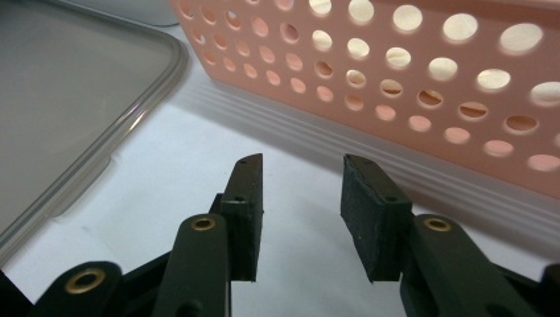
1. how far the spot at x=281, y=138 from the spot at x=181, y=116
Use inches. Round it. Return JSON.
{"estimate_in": 3}
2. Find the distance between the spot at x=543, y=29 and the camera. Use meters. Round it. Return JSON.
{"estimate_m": 0.07}
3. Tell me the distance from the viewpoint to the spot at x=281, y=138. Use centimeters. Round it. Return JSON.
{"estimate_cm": 16}
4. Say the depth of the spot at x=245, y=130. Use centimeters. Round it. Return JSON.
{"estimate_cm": 16}
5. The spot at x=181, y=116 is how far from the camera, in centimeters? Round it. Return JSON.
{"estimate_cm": 18}
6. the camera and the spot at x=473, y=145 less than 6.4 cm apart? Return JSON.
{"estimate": false}
